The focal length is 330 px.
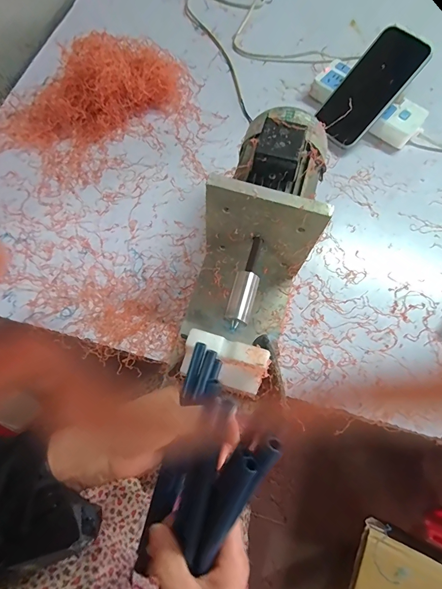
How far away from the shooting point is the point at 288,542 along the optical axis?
982 millimetres

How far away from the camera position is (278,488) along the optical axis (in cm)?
99.6

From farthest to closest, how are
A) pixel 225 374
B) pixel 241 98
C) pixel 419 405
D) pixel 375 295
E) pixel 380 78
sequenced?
1. pixel 241 98
2. pixel 380 78
3. pixel 375 295
4. pixel 419 405
5. pixel 225 374

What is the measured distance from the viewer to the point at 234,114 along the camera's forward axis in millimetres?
507

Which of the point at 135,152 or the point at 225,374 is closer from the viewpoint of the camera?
the point at 225,374

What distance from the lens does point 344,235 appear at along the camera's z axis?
44.1 cm

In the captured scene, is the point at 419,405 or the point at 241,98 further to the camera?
the point at 241,98

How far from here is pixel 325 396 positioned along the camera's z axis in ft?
1.205

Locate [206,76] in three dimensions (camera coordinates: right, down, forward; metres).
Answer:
(-0.023, -0.349, 0.537)

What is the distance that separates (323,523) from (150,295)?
0.976 metres

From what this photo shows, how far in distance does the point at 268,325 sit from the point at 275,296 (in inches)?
1.44

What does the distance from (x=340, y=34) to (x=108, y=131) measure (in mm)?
446

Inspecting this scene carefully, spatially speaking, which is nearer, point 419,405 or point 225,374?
point 225,374

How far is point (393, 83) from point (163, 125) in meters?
0.327

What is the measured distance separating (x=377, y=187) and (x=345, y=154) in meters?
0.069

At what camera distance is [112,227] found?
0.431m

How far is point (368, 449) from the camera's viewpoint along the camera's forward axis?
1032 millimetres

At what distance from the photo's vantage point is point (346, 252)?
0.433 metres

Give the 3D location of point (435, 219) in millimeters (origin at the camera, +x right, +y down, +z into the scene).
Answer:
(296, -103, 457)

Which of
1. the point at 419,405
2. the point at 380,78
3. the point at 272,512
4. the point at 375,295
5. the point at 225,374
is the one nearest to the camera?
the point at 225,374

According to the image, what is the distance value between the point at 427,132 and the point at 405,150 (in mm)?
57

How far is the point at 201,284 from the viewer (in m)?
0.394

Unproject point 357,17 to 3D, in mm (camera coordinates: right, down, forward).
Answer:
(245, -497, 602)
